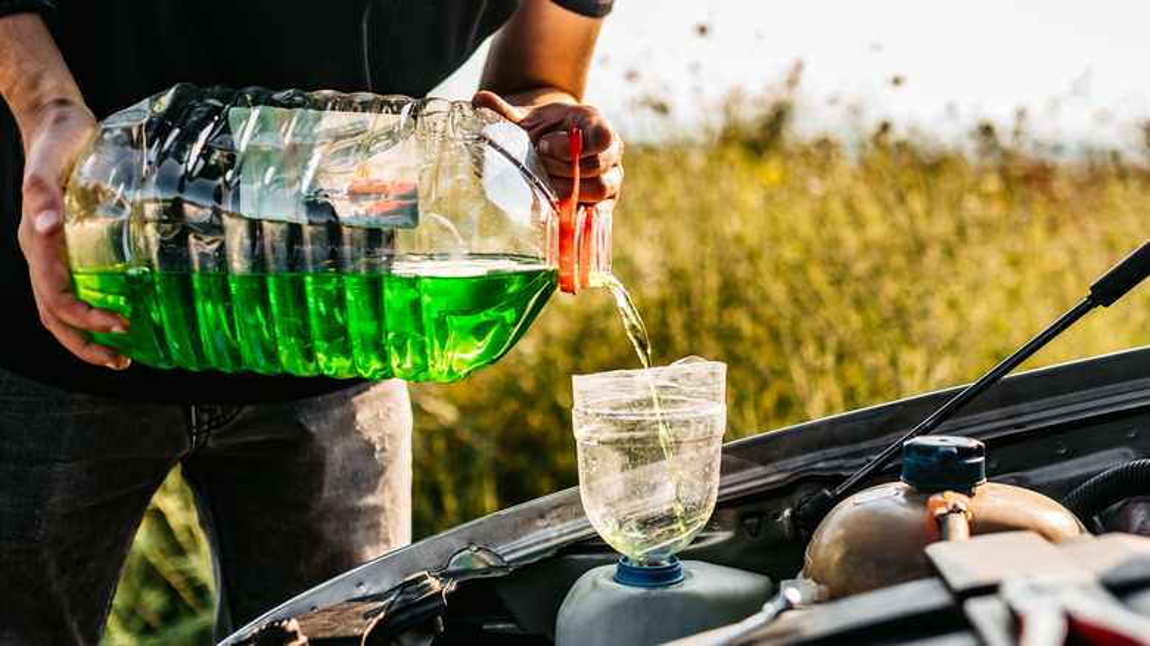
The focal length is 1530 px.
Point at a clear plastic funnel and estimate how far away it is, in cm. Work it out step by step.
Pixel: (650, 455)
Edge pixels: (637, 564), (661, 367)
Size in the image = √((661 − 637)² + (564 − 367)²) = 198 px
Real size ≈ 12.2 cm
Depth = focal length × real size ÷ size in the image = 1530 × 12.2 ÷ 198 = 94.3 cm
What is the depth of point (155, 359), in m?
1.128
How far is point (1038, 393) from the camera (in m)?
1.042
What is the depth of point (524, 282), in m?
1.094
